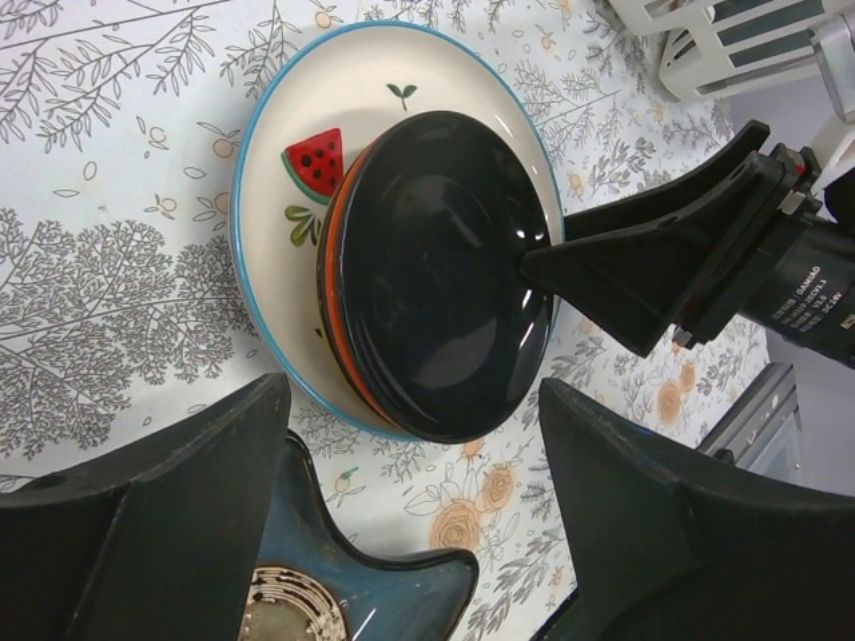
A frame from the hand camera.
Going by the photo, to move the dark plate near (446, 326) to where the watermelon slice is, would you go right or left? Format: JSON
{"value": "left"}
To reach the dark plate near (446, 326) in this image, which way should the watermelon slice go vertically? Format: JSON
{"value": "down"}
